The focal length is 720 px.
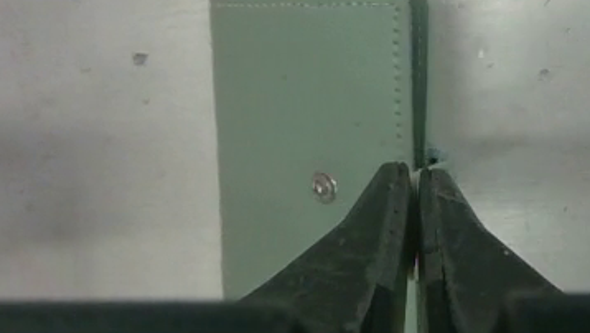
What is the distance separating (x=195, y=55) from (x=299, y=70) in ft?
0.184

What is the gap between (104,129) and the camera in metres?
0.258

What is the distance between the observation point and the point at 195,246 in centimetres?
25.7

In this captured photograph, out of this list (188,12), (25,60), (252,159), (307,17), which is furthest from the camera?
(25,60)

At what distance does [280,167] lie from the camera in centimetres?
20.7

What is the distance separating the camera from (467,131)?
0.713ft

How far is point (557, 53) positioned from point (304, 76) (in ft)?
0.250

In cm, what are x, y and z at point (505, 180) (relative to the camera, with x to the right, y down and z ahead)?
(6.5, 0.5, 21.7)

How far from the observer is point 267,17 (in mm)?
199

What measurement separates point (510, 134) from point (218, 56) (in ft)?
0.296

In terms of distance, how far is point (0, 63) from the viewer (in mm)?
265

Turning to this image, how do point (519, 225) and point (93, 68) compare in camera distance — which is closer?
point (519, 225)

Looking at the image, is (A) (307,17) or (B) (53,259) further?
(B) (53,259)

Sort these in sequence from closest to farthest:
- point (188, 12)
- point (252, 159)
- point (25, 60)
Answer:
point (252, 159) < point (188, 12) < point (25, 60)

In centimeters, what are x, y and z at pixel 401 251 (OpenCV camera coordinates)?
(1.5, 1.2, 10.0)

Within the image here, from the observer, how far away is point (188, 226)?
256mm

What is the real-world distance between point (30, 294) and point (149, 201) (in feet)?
0.199

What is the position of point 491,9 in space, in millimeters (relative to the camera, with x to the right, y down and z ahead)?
(59, -47, 206)

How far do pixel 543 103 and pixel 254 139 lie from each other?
86 millimetres

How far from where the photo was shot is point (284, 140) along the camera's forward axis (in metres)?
0.204

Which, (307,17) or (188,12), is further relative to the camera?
(188,12)

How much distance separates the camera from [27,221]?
0.907 feet

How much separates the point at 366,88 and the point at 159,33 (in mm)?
87
